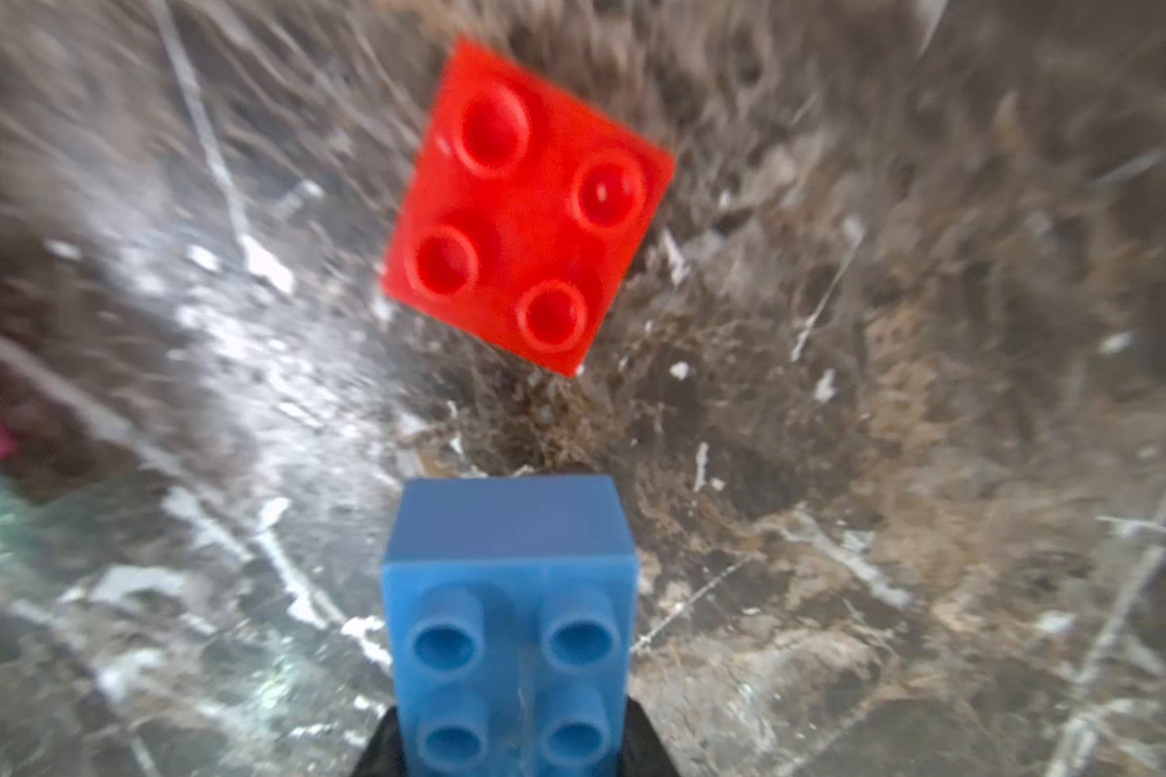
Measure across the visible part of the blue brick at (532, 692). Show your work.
Physical span ≈ 3.1 cm
Edges: (397, 695), (625, 690)
Apparent span = √((625 - 397)² + (695 - 690)²) = 228 px
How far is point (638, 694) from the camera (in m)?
0.136
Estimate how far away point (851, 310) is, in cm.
10.0
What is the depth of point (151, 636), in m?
0.123
